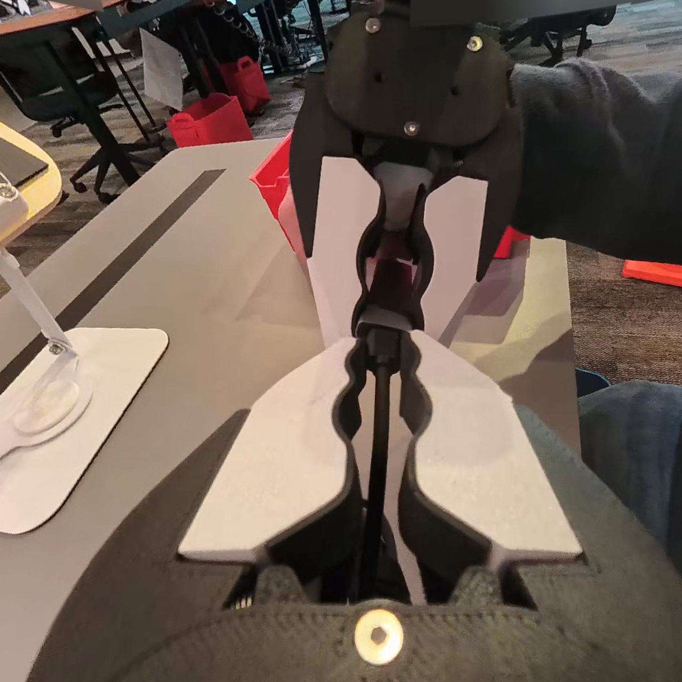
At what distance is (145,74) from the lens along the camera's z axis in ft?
10.85

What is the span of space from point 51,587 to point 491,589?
36.7 cm

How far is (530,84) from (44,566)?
47.3cm

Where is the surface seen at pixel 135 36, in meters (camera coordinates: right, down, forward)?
(-1.505, -2.256, 3.295)

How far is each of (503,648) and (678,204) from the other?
0.999ft

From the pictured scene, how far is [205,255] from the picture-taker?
572mm

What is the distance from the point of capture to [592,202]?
24.8cm

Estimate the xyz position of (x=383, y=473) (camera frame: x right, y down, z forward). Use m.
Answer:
(0.013, 0.038, 0.105)

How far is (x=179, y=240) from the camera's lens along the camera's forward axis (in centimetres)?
62.0

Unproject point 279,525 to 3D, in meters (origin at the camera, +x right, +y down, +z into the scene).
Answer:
(-0.010, 0.032, 0.066)

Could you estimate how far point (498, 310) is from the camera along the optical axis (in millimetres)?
366

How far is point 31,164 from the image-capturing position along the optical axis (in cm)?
38.3

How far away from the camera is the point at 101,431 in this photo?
0.39 meters

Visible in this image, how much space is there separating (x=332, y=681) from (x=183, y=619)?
0.94 inches

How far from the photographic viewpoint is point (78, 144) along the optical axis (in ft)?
12.47

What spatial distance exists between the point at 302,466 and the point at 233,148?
870 millimetres

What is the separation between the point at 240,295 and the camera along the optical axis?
48.7cm

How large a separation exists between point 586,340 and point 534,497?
128.8cm
